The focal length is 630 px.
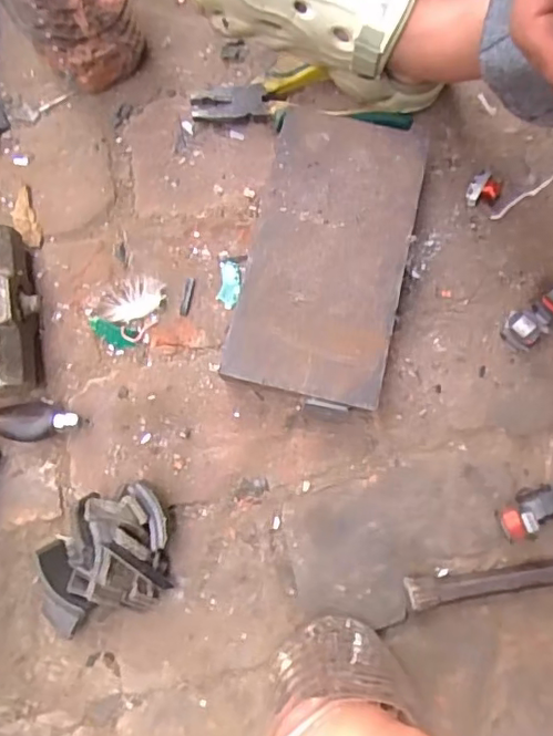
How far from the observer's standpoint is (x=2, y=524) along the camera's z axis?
1.622ft

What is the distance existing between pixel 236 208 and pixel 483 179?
0.211 m

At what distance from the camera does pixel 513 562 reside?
1.698 feet

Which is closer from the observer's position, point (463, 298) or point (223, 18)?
point (223, 18)

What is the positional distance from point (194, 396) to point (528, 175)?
0.348 m

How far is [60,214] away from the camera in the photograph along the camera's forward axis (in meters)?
0.514

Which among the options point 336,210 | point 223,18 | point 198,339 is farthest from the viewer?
point 198,339

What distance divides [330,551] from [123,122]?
39.3 centimetres

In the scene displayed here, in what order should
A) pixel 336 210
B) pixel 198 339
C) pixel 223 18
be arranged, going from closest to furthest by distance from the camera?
pixel 223 18 < pixel 336 210 < pixel 198 339

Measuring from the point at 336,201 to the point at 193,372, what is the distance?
178mm

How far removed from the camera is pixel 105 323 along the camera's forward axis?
50.7 centimetres

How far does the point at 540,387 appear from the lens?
1.694ft

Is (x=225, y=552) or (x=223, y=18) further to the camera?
(x=225, y=552)

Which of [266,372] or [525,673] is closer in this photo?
[266,372]

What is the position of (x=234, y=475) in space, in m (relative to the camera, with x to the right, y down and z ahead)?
(-0.033, 0.082, 0.504)

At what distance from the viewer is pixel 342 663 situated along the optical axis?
46.4 cm

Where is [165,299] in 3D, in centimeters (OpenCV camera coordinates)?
(-8.9, -5.6, 50.4)

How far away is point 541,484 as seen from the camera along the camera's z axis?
1.698ft

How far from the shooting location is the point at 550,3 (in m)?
0.185

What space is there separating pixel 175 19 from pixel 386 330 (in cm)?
33.3

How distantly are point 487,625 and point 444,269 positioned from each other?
28.4 cm

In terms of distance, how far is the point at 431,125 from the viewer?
0.521 m

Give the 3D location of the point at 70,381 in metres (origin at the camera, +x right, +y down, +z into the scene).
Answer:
(-0.164, 0.009, 0.510)
